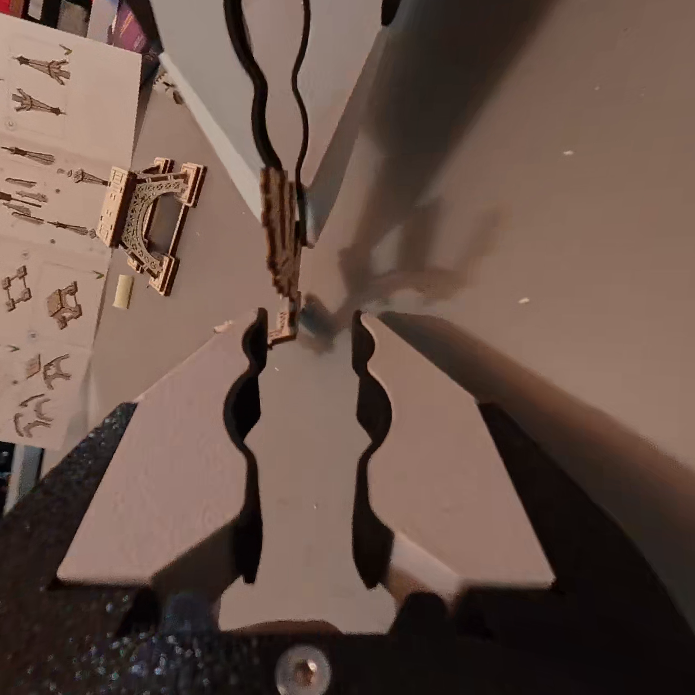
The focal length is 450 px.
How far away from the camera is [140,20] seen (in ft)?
0.38

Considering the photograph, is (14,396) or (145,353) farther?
(14,396)

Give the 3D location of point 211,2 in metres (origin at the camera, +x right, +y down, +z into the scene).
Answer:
(-0.035, -0.086, 0.114)

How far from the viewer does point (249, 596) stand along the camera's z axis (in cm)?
18.2

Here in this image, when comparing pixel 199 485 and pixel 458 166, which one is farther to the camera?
pixel 458 166

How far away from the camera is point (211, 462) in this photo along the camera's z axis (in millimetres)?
78

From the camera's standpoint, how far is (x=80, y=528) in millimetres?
65

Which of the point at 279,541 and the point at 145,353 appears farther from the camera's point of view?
the point at 145,353

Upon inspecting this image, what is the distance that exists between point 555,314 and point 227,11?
112 mm

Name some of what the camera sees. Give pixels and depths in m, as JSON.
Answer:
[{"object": "grey table", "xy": [586, 172], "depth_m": 0.117}]

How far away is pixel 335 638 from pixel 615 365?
85 millimetres

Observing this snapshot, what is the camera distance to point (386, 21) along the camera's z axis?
11.9cm

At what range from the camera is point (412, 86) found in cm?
16.3

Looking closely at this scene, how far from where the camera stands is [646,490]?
98mm

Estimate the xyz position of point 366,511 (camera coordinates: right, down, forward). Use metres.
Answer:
(0.003, 0.027, 0.074)

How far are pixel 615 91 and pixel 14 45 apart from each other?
44.3 cm

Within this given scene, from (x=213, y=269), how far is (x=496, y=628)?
224 millimetres

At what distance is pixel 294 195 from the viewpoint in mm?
136
